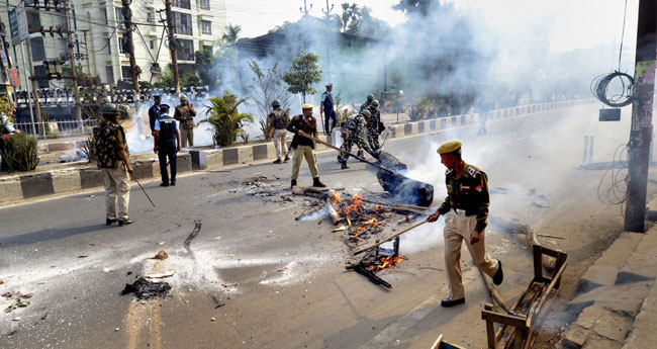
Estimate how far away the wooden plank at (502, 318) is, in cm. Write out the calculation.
Opposite edges: (481, 317), (530, 323)
Physical size ≈ 31.9 cm
Apparent size = sqrt((530 - 481)^2 + (323 - 317)^2) = 49 px
Focal length ≈ 420 px
Distance from the camera = focal length * physical size / apparent size = 420 * 31.9 / 49 = 273.4 cm
